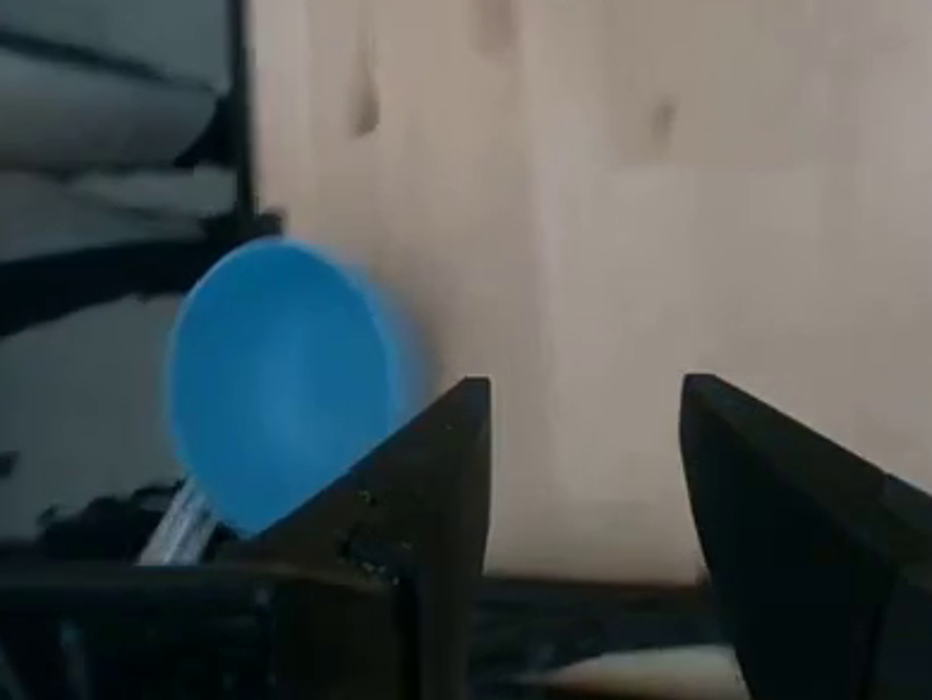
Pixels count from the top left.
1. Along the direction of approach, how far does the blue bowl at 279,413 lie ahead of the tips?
around 0.293 m
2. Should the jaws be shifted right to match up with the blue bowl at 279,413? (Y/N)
N
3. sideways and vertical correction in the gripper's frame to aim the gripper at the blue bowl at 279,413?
0.144 m to the left, 0.176 m down
